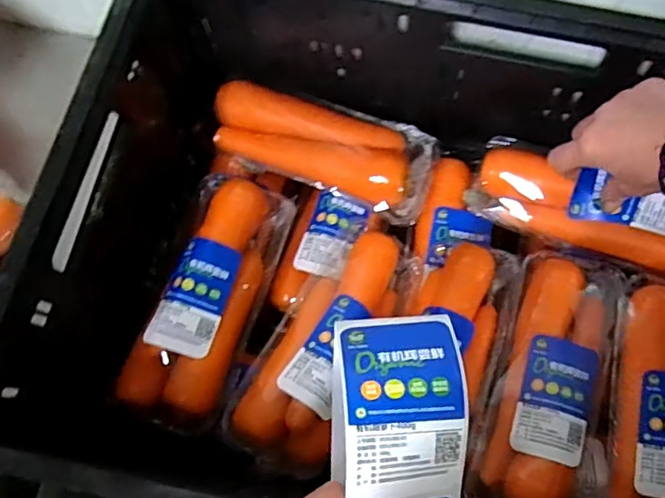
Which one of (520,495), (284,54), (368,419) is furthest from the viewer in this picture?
(284,54)

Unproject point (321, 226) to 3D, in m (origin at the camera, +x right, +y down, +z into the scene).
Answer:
(-0.007, -0.018, 0.552)

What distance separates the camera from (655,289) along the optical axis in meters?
0.457

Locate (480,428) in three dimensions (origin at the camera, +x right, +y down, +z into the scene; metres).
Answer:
(0.126, 0.153, 0.455)

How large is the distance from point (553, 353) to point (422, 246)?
0.547 ft

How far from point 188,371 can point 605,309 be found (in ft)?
1.186

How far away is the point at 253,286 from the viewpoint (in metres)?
0.521

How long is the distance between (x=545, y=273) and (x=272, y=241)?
254 millimetres

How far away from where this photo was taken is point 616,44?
42.9 cm

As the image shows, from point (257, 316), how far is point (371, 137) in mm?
200

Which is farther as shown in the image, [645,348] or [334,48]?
[334,48]

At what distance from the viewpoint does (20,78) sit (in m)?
0.694

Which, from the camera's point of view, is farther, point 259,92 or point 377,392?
point 259,92

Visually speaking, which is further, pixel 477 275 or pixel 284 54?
pixel 284 54

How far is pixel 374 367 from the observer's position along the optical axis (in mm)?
283

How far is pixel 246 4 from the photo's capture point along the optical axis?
49.3 centimetres

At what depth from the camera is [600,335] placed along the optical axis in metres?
0.466

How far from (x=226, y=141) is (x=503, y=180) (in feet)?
0.862

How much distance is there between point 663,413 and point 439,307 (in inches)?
7.94

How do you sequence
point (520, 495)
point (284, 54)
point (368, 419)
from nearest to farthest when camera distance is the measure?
point (368, 419)
point (520, 495)
point (284, 54)

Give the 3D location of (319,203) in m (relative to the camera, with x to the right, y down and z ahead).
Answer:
(-0.009, -0.041, 0.562)

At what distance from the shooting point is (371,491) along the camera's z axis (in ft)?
0.866

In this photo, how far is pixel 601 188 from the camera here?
460 mm
